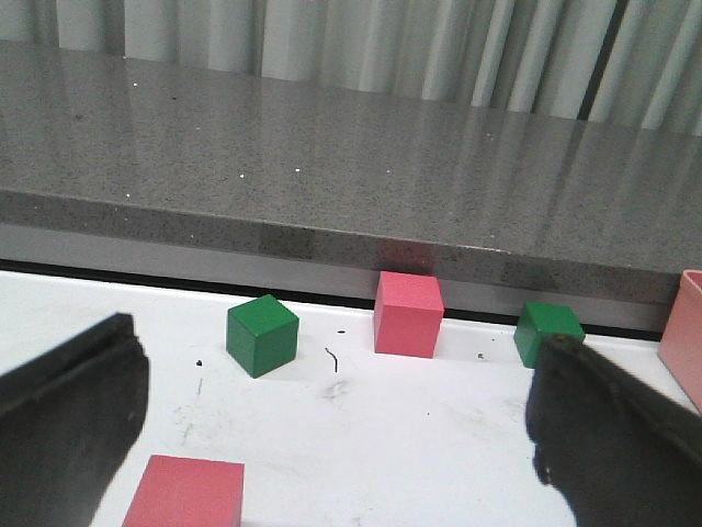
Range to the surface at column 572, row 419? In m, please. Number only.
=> 0.088
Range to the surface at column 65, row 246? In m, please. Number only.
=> 0.575
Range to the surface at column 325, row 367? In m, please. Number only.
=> 0.514
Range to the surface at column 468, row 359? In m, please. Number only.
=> 0.550
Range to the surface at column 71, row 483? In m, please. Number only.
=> 0.078
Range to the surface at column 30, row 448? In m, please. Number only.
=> 0.068
